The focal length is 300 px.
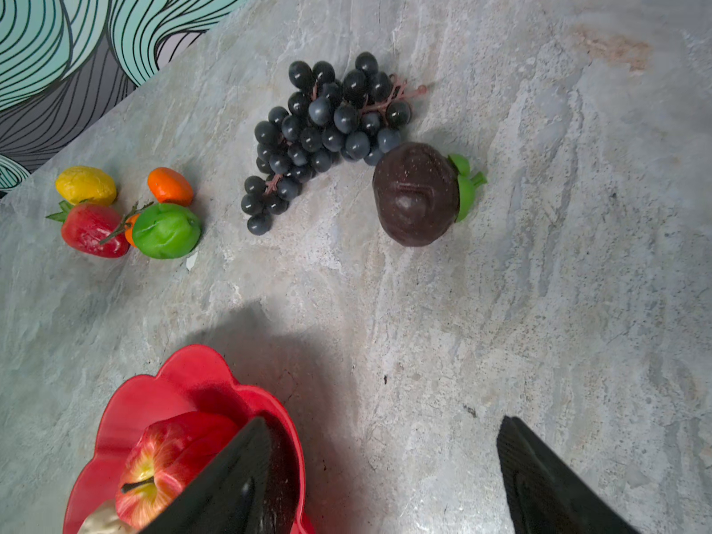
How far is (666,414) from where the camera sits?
139 mm

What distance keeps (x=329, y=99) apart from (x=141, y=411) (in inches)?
11.14

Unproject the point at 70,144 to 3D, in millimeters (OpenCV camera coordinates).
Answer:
(-486, -198, 561)

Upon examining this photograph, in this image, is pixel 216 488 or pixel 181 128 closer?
pixel 216 488

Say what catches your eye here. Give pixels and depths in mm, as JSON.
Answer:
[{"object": "green cap", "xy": [467, 195], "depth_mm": 174}]

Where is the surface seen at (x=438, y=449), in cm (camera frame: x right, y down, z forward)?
(5.4, 10.9, 18.8)

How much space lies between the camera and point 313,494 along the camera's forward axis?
0.222 m

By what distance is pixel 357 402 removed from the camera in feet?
0.722

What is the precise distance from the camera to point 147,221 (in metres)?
0.314

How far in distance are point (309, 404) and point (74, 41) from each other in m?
0.573

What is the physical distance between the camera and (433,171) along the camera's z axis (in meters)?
0.169

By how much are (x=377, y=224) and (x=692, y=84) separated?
20.9cm

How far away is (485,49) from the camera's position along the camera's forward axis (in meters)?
0.224

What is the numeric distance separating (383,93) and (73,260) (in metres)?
0.505

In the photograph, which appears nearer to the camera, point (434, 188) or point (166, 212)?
point (434, 188)

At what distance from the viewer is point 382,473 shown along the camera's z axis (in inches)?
7.95

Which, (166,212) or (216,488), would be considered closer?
(216,488)

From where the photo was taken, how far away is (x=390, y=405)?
208 millimetres
